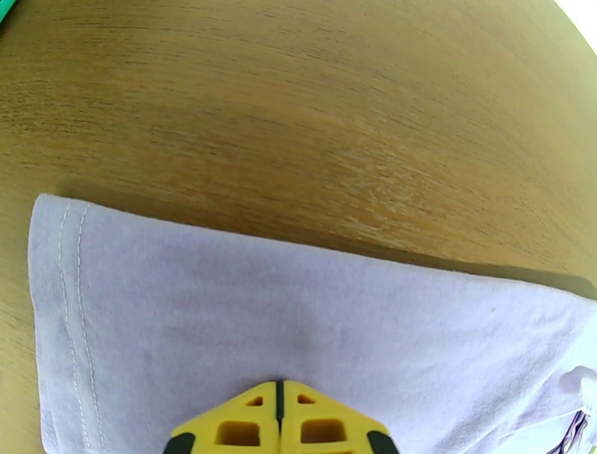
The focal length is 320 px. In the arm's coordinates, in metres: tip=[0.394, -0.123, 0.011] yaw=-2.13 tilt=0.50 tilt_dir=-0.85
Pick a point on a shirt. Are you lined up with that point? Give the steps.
Shirt: at (261, 321)
Going straight down, the gripper lands at: (293, 389)
Error right in the image ≈ -0.009 m
Error up in the image ≈ 0.024 m
Image right, in the arm's axes = (cos(yaw), sin(yaw)) = (cos(-2.13), sin(-2.13)) = (-0.531, -0.848)
Image up, in the arm's axes = (-sin(yaw), cos(yaw)) = (0.848, -0.531)
Move = error right * image right + error up * image up = -0.009 * (-0.531, -0.848) + 0.024 * (0.848, -0.531) = (0.025, -0.005) m
New position = tip + move = (0.394, -0.123) + (0.025, -0.005) = (0.419, -0.128) m
Length of the move = sqrt(0.025^2 + (-0.005)^2) = 0.025 m
Lined up (within 0.02 m)? 0.025 >= 0.02, so no
